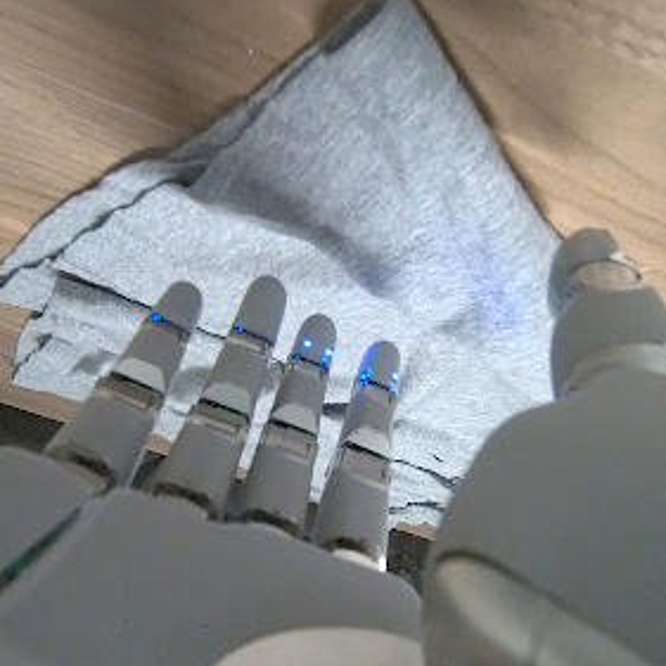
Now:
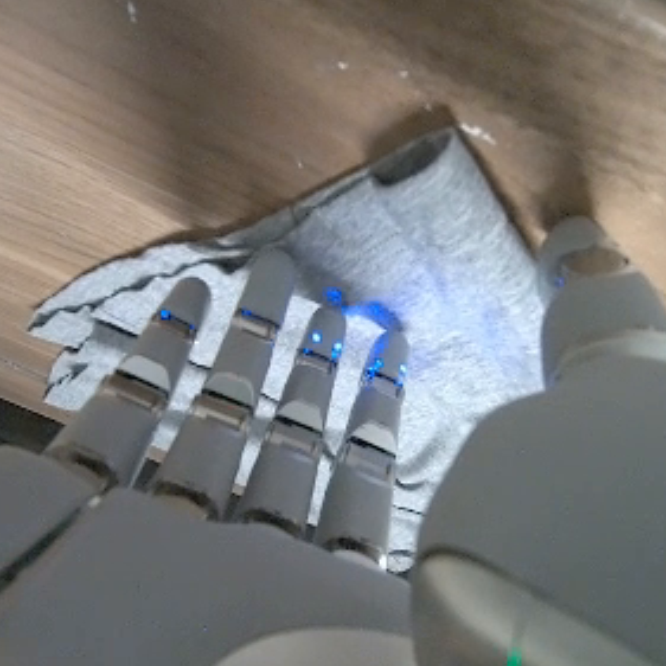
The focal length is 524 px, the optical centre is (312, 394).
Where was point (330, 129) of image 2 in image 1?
[278, 2]
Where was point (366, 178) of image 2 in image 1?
[317, 55]
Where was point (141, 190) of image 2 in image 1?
[92, 106]
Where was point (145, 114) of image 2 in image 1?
[90, 9]
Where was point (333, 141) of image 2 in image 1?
[281, 16]
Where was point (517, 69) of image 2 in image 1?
out of view
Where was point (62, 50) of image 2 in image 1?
out of view
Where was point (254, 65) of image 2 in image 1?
out of view
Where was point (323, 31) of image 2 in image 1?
out of view
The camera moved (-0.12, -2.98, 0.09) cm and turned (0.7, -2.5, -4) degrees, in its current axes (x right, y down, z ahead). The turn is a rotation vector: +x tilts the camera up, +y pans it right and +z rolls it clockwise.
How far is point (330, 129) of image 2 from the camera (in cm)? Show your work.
Same point in image 1: (278, 2)
Lens distortion: small, but non-square pixels can throw off triangulation
Estimated depth ≈ 14.2 cm
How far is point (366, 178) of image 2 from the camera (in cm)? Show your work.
Same point in image 1: (317, 55)
Lens distortion: small, but non-square pixels can throw off triangulation
Estimated depth ≈ 14.4 cm
